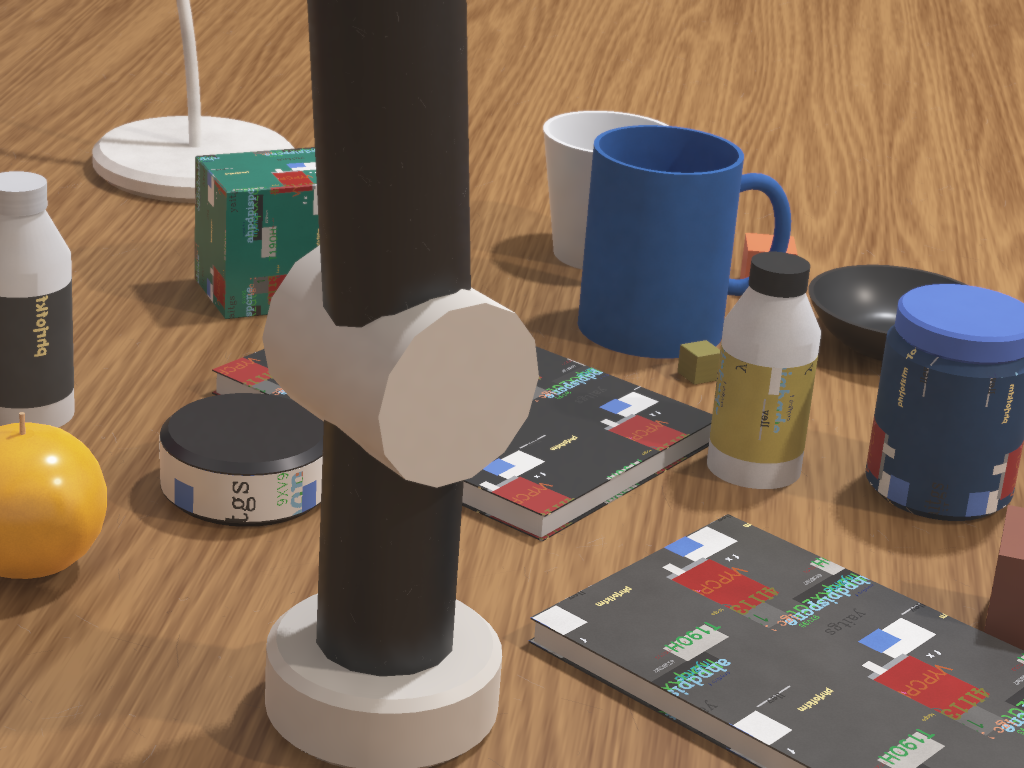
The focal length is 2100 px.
What is the depth value of the bottle at [765, 377]?
A. 2.098 m B. 1.062 m
-> B
Camera-to-block at [699, 362] range?
A. 1.195 m B. 2.137 m
-> A
Identify whichever of the can at [242, 459] and the mug at [665, 238] lies farther from the camera.
A. the mug B. the can
-> A
Roughly how far is the can at [242, 459] from the bottle at [765, 377] in the actual scene?
A. 0.133 m B. 0.267 m C. 0.066 m
-> B
